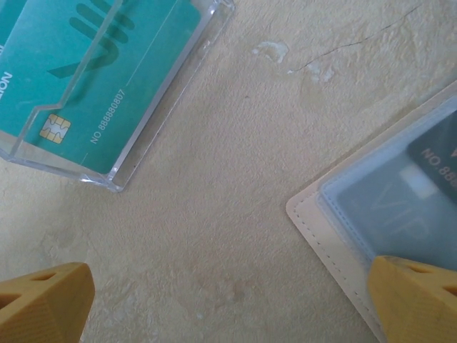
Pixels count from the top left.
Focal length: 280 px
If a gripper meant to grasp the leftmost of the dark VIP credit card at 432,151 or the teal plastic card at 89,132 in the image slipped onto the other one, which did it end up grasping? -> the dark VIP credit card
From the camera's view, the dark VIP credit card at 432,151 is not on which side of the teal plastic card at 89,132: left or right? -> left
